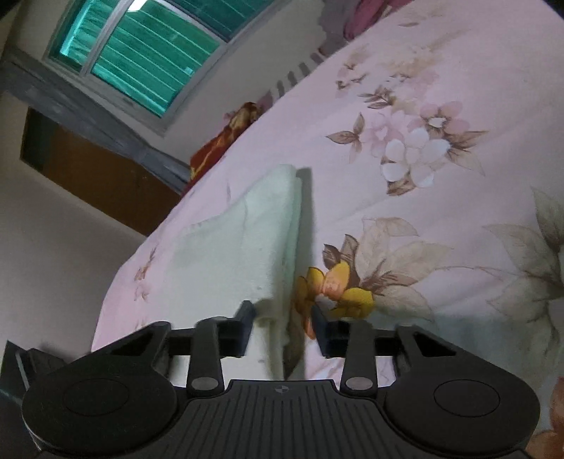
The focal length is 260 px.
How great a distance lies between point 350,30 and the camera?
83.6 centimetres

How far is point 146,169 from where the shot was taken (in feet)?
6.11

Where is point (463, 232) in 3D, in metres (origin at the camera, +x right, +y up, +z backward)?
(0.099, 0.007, -0.119)

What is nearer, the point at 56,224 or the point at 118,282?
the point at 118,282

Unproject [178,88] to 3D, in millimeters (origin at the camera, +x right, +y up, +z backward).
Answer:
(-770, 1163, -1599)

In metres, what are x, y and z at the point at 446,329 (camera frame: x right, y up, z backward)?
(0.081, -0.042, -0.108)

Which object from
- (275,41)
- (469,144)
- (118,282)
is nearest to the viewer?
(469,144)

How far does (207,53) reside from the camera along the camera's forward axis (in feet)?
4.64

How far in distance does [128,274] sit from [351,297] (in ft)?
2.45

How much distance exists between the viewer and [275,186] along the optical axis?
21.5 centimetres

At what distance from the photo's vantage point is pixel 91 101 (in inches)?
55.43

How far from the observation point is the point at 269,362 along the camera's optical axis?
144 millimetres

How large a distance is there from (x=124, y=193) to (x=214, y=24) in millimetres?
1684

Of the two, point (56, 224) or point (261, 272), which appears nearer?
point (261, 272)

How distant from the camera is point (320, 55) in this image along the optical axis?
1231mm

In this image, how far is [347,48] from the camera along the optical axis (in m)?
0.33

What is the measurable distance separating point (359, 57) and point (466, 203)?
11.68 inches

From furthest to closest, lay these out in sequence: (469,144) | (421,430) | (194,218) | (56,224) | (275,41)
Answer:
(56,224), (275,41), (194,218), (469,144), (421,430)

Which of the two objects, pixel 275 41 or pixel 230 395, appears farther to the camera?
pixel 275 41

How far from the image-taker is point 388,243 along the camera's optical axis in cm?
15.6

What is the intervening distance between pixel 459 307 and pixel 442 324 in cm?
1.2

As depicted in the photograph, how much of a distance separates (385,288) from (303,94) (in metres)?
0.34

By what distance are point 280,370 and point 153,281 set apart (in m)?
0.42
